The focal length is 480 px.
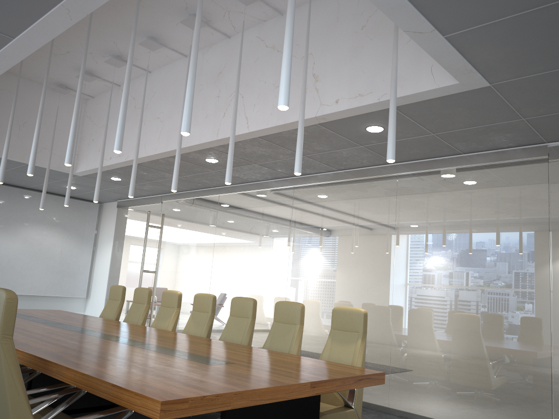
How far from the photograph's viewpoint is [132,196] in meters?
6.64

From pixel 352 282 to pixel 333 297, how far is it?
41 cm

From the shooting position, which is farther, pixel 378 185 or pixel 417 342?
pixel 378 185

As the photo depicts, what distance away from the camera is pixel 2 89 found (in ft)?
28.2

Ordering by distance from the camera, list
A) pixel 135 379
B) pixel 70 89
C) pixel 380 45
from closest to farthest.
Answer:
pixel 135 379
pixel 380 45
pixel 70 89

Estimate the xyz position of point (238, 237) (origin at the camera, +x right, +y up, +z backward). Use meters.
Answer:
(-0.77, -0.53, -9.19)

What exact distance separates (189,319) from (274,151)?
271 centimetres

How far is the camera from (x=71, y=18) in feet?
12.5

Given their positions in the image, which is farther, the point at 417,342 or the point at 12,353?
the point at 417,342

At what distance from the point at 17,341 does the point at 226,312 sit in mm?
5015

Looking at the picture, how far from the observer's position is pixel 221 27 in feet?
21.6

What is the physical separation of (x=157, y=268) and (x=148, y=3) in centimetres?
618

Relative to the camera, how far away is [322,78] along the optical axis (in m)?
5.51

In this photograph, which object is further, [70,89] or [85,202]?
[85,202]

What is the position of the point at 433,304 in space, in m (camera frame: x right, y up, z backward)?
(2.04, -1.25, -6.41)

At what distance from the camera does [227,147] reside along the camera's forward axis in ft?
22.9

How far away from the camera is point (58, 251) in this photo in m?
12.1

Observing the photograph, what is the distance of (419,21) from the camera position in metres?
3.47

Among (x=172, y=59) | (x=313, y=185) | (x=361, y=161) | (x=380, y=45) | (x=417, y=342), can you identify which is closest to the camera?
(x=380, y=45)

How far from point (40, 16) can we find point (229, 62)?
3.20m

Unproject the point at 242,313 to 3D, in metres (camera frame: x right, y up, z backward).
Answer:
(-0.48, -1.34, -6.26)

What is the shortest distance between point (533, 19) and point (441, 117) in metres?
1.89

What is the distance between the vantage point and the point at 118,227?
1229 centimetres
